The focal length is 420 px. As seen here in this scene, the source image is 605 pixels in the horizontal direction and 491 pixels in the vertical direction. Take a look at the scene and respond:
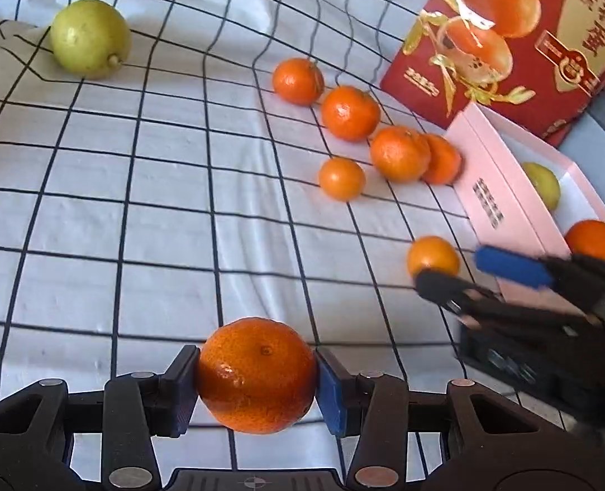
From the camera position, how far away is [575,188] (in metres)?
0.429

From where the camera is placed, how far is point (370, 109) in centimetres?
32.0

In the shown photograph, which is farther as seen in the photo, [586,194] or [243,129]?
[586,194]

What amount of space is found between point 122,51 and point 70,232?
150 millimetres

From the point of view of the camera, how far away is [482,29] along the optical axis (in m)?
0.365

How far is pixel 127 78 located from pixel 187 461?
10.55 inches

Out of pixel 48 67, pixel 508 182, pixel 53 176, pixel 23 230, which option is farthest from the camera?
pixel 508 182

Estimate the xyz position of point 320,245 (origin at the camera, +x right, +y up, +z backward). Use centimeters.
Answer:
(1.1, 0.0, -24.6)

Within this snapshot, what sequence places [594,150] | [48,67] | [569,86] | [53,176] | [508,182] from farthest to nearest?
[594,150] > [569,86] > [508,182] > [48,67] > [53,176]

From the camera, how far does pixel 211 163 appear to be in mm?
253

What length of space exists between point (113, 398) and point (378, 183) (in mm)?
269

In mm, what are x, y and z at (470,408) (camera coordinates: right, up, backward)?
(37, -35, -81)

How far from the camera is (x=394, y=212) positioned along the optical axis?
301 millimetres

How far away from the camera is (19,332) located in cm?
14.0

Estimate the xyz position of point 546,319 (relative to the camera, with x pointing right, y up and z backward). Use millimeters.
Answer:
(110, -32, -162)

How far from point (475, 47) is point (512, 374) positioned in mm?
353

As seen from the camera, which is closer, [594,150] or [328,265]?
[328,265]

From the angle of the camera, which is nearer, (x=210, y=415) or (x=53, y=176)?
(x=210, y=415)

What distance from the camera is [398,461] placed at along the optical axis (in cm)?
6.5

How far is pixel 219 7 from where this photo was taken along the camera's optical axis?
0.326 m

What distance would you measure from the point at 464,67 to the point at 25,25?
1.379ft

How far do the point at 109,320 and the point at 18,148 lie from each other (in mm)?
126

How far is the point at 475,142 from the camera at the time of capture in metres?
0.344
